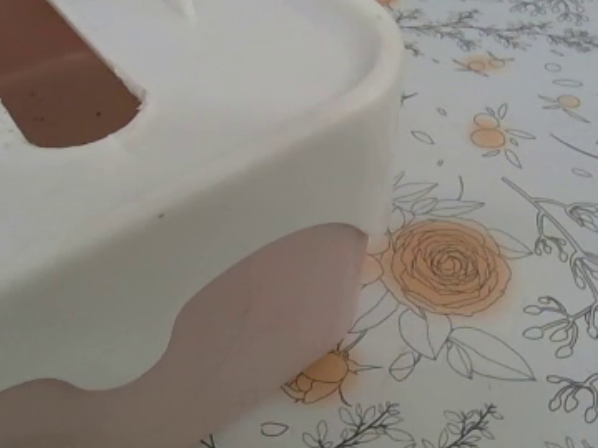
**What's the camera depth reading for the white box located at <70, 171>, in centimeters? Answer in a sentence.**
Its depth is about 11.3 centimetres.

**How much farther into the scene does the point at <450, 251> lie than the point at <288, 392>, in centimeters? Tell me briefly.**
3.4 centimetres, approximately.

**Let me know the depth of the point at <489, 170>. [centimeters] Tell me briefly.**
Roughly 23.7 centimetres.

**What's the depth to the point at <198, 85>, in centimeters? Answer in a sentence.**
It's about 12.8 centimetres away.

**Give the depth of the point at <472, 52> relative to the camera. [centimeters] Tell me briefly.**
28.8 centimetres.

